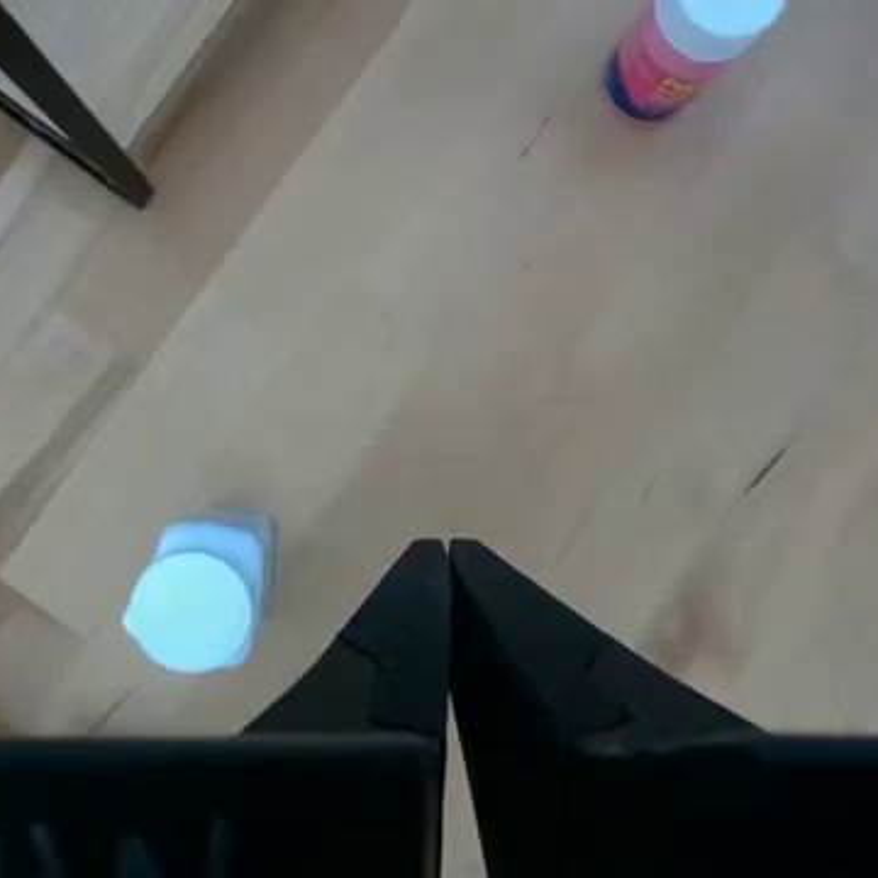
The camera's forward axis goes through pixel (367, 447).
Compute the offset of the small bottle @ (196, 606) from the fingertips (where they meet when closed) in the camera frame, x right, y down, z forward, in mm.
(-65, 32, 142)
